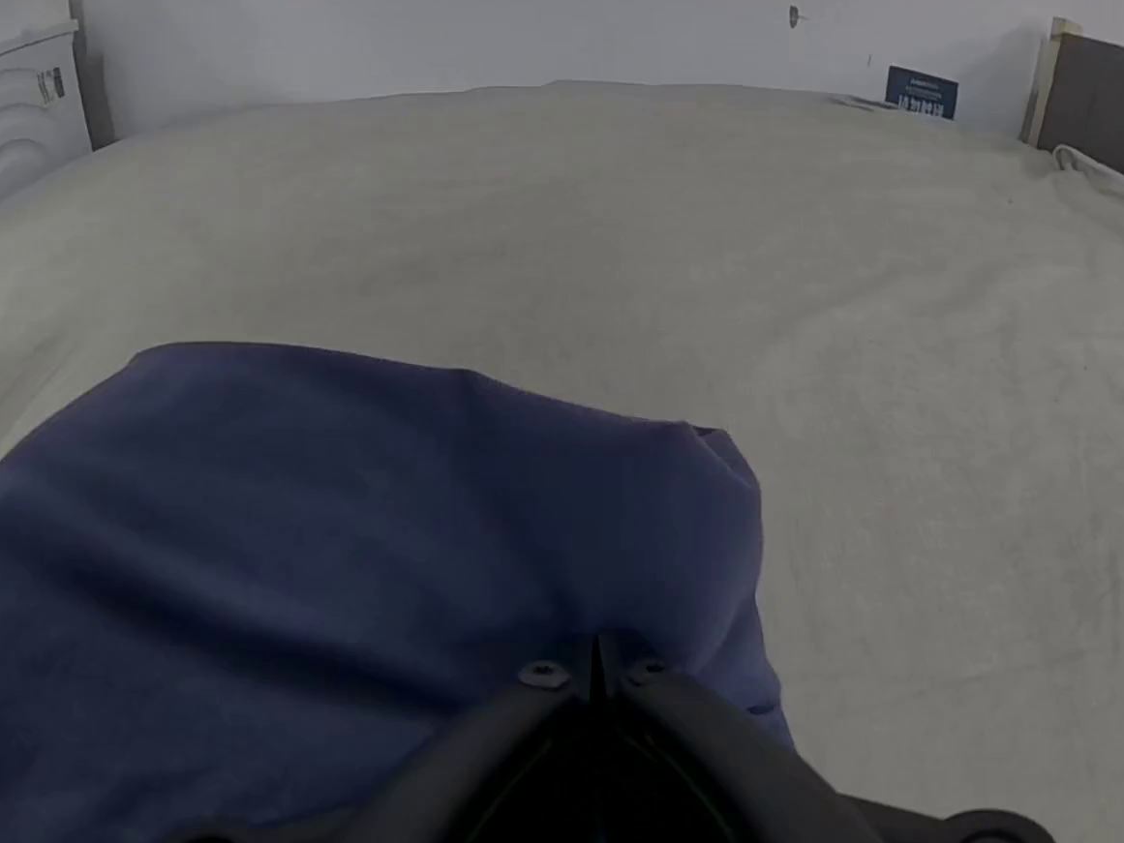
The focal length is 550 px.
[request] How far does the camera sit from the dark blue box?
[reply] 92.8 cm
